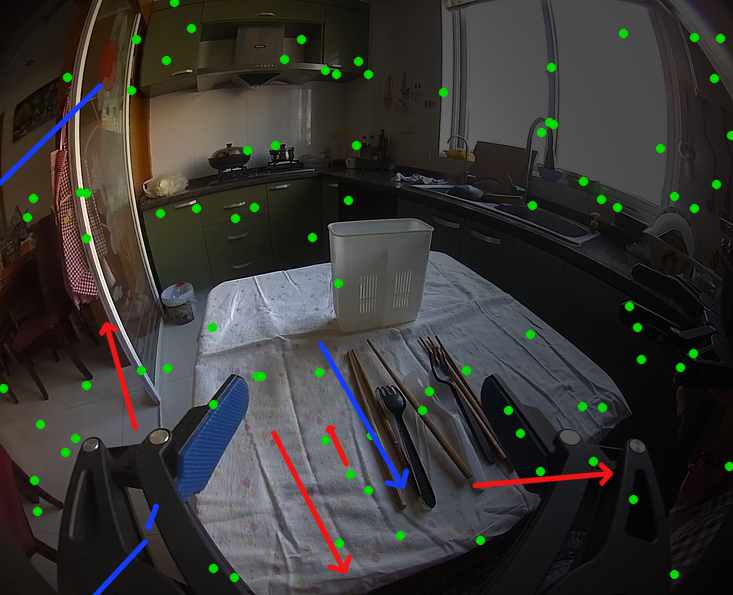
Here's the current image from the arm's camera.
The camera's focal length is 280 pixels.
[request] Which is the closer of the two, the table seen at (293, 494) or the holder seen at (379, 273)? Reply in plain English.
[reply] In the comparison between the table seen at (293, 494) and the holder seen at (379, 273), the closer to the camera is the table.
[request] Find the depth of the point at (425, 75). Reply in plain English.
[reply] The point at (425, 75) has a depth from the camera of 143.4 centimetres.
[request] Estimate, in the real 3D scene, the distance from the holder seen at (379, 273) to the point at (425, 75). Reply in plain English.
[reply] Measured in 3D, the distance from the holder seen at (379, 273) to the point at (425, 75) is 185.3 centimetres.
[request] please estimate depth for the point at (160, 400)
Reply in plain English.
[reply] In camera coordinates, the point at (160, 400) has a depth of 104.5 centimetres.
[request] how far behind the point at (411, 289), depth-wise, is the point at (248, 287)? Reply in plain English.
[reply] How much farther the point at (248, 287) is than the point at (411, 289) from the camera: 13.0 centimetres.
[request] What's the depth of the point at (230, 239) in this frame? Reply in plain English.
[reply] In camera coordinates, the point at (230, 239) has a depth of 176.4 centimetres.
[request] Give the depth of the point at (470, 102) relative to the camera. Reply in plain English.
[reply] The distance from the camera to the point at (470, 102) is 137.5 centimetres.
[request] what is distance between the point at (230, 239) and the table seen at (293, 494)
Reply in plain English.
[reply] Going straight from the point at (230, 239) to the table seen at (293, 494) covers 186.9 centimetres.
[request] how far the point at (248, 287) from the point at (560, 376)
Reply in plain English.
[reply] The distance from the point at (248, 287) to the point at (560, 376) is 60.3 centimetres.
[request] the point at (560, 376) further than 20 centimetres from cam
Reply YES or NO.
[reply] YES.
